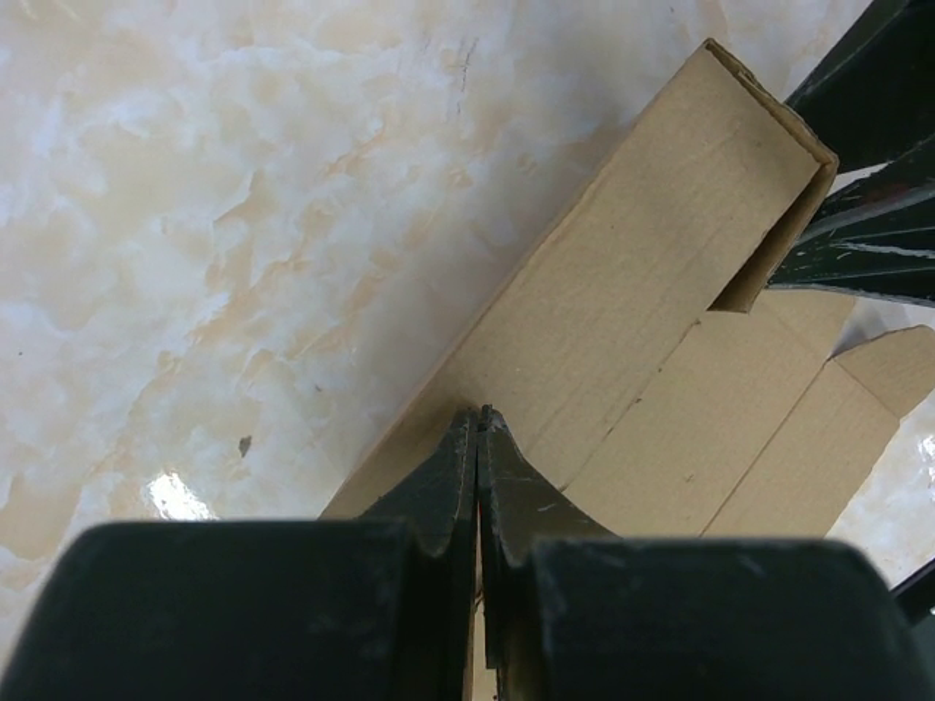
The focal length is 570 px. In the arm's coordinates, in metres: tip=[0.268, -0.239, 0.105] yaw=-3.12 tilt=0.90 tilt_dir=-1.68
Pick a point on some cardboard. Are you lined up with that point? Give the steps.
Cardboard: pixel (696, 208)
Going straight down, the gripper lands at: (446, 400)
Offset right in the picture ~ 0.061 m
Offset up in the picture ~ 0.059 m
Picture right, in the arm's axes = (cos(yaw), sin(yaw)) = (cos(-3.12), sin(-3.12)) = (-1.000, -0.022)
Picture up, in the arm's axes = (-sin(yaw), cos(yaw)) = (0.022, -1.000)
Move = offset right * picture right + offset up * picture up = 0.061 * (-1.000, -0.022) + 0.059 * (0.022, -1.000) = (-0.060, -0.060) m
Goal = tip + move = (0.268, -0.239) + (-0.060, -0.060) = (0.208, -0.299) m
Distance to move = sqrt((-0.060)**2 + (-0.060)**2) = 0.085 m
Lined up (within 0.02 m)? 0.085 >= 0.02, so no
